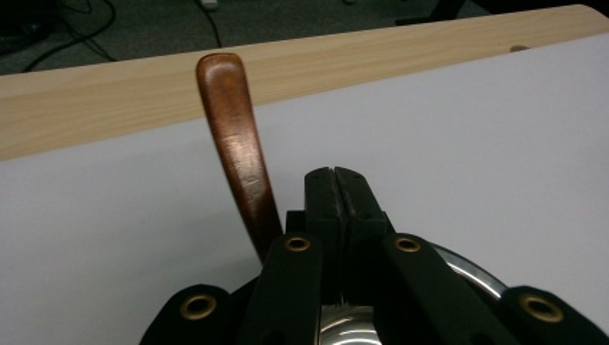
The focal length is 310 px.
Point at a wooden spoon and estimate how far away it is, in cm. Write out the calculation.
Position in the image: (237, 151)
Edges: (222, 161), (261, 152)
Apparent size = sqrt((261 - 222)^2 + (161 - 152)^2) = 40 px
Real size ≈ 1.1 cm
Distance = focal length * real size / apparent size = 310 * 1.1 / 40 = 8.5 cm
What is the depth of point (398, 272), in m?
0.063
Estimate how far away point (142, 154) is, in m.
0.181
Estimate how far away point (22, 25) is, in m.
1.113
